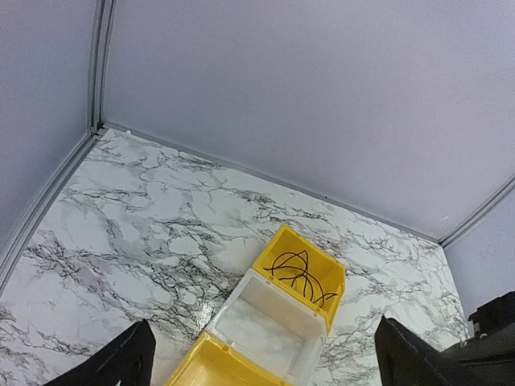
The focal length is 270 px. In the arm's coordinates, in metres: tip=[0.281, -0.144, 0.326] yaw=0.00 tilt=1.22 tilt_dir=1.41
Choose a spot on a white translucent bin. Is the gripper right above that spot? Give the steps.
White translucent bin: pixel (260, 321)
Going straight down, the gripper lands at: (174, 381)
Error right in the picture ≈ 0.128 m
Error up in the picture ≈ 0.114 m
Picture right, in the arm's axes = (cos(yaw), sin(yaw)) = (cos(0.00), sin(0.00)) = (1.000, 0.000)
Picture up, in the arm's axes = (-sin(yaw), cos(yaw)) = (0.000, 1.000)
Move = error right × picture right + error up × picture up = 0.128 × (1.000, 0.000) + 0.114 × (0.000, 1.000) = (0.128, 0.114) m
Target = tip + move = (0.281, -0.144) + (0.128, 0.114) = (0.409, -0.030) m
Distance to move = √(0.128² + 0.114²) = 0.171 m
Lined up (within 0.02 m)? 0.171 ≥ 0.02, so no
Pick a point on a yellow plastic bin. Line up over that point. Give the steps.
Yellow plastic bin: pixel (319, 285)
Going straight down, the gripper lands at: (174, 381)
Error right in the picture ≈ 0.239 m
Error up in the picture ≈ 0.188 m
Picture right, in the arm's axes = (cos(yaw), sin(yaw)) = (cos(0.00), sin(0.00)) = (1.000, 0.000)
Picture up, in the arm's axes = (-sin(yaw), cos(yaw)) = (0.000, 1.000)
Move = error right × picture right + error up × picture up = 0.239 × (1.000, 0.000) + 0.188 × (0.000, 1.000) = (0.239, 0.188) m
Target = tip + move = (0.281, -0.144) + (0.239, 0.188) = (0.520, 0.044) m
Distance to move = √(0.239² + 0.188²) = 0.304 m
Lined up before moving (within 0.02 m)? 0.304 ≥ 0.02, so no
